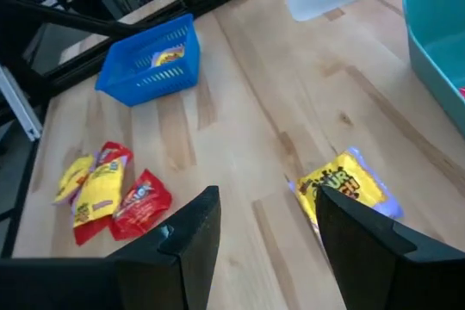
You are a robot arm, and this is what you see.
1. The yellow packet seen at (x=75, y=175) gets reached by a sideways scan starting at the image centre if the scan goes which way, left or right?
Left
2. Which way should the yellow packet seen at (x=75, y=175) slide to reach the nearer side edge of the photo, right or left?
Left
